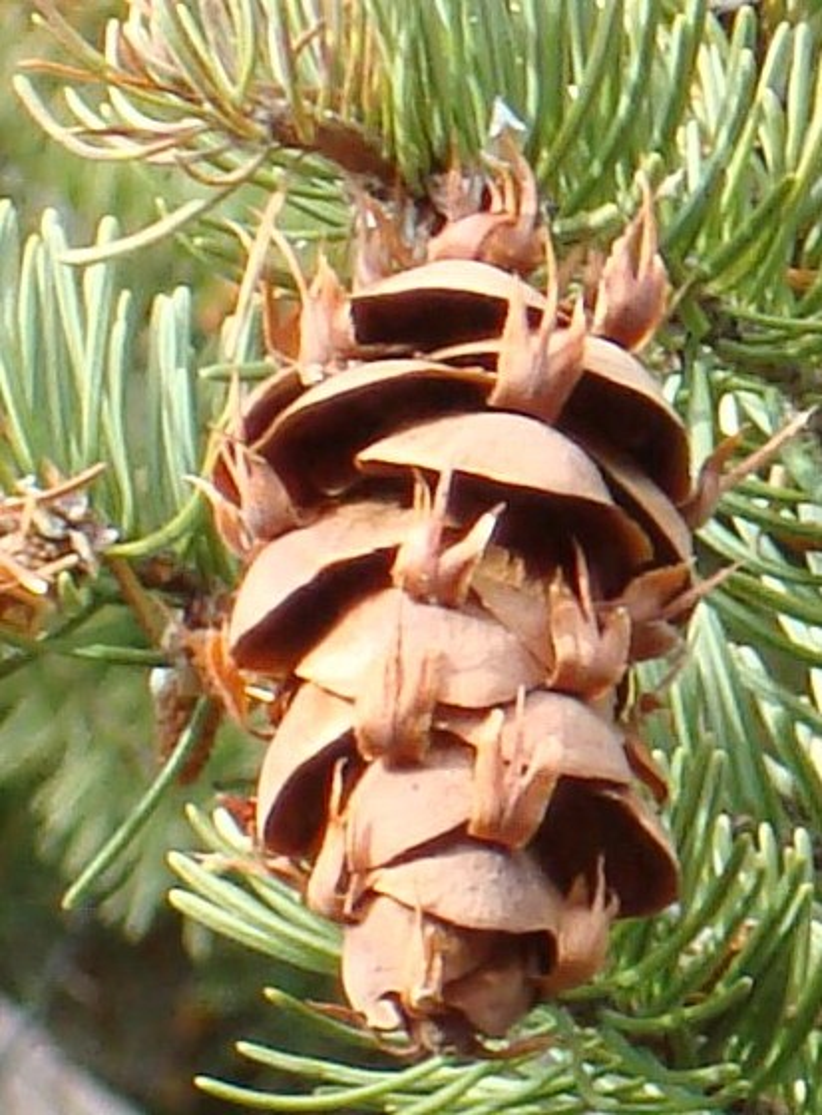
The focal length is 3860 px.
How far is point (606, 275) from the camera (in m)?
0.270
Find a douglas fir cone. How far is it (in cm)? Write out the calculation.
Pixel: (462, 608)
Edge pixels: (456, 1044), (462, 184)
Size in pixels = sqrt((462 - 456)^2 + (1044 - 184)^2) = 860 px
True size ≈ 5.9 cm
Distance from the camera = focal length * true size / size in pixels = 3860 * 5.9 / 860 = 26.5 cm
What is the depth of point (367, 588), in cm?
26.8
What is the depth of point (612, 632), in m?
0.261
